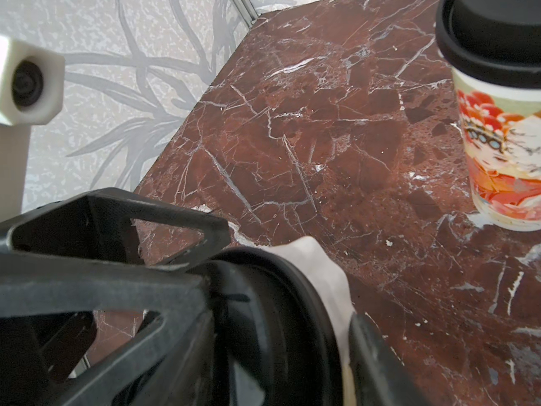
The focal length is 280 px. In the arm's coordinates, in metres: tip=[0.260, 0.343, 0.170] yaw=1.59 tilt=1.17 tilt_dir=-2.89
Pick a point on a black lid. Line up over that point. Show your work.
Black lid: at (279, 303)
Where the gripper would land: (281, 325)
Offset right in the picture ≈ 0.002 m
Offset up in the picture ≈ 0.005 m
Picture right, in the arm's axes = (cos(yaw), sin(yaw)) = (cos(1.59), sin(1.59)) = (-0.019, 1.000)
Picture up, in the arm's axes = (-sin(yaw), cos(yaw)) = (-1.000, -0.019)
Move = offset right * picture right + offset up * picture up = 0.002 * (-0.019, 1.000) + 0.005 * (-1.000, -0.019) = (-0.005, 0.002) m
Goal = tip + move = (0.260, 0.343) + (-0.005, 0.002) = (0.255, 0.345) m
Distance to move = sqrt((-0.005)^2 + 0.002^2) = 0.005 m
Lined up already (within 0.02 m)? 0.005 < 0.02, so yes
